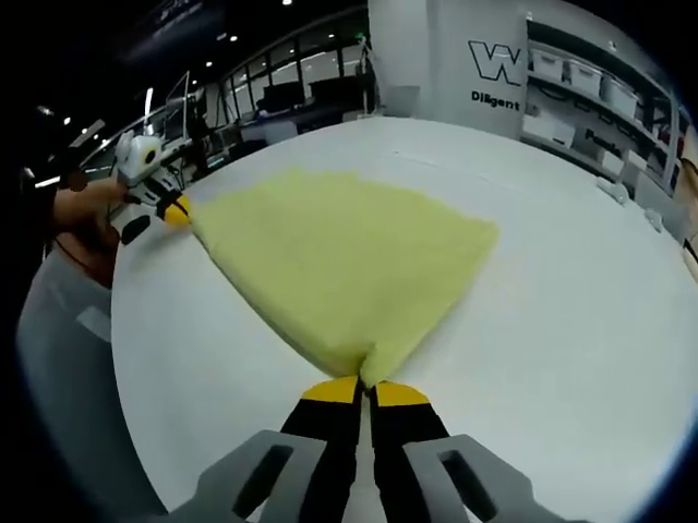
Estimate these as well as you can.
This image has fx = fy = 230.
[INFO] depth of point (357, 321): 15cm
[INFO] farther one between point (266, 337) and point (446, 146): point (446, 146)
[INFO] distance camera to point (327, 280): 18cm
[INFO] sensor-to-point (252, 301) distance: 17cm
[INFO] real distance point (478, 138) to point (266, 337): 79cm
[INFO] camera-nearest of point (200, 335) and point (478, 138): point (200, 335)
[INFO] distance point (327, 280) to point (200, 335): 12cm
